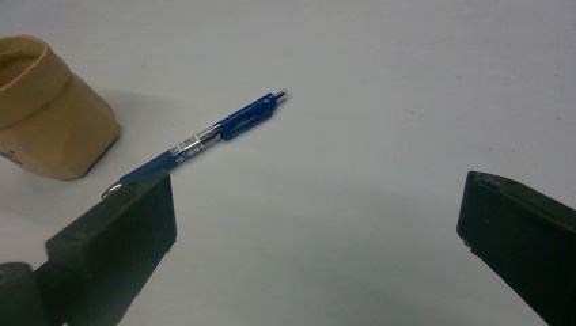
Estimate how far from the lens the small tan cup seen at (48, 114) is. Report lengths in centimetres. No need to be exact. 18 centimetres
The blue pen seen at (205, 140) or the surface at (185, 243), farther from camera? the blue pen seen at (205, 140)
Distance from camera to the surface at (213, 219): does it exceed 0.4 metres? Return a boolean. false
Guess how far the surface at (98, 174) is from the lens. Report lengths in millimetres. 217 millimetres
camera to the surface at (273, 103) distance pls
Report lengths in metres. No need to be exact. 0.22 metres
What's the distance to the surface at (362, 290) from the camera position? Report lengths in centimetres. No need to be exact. 14 centimetres
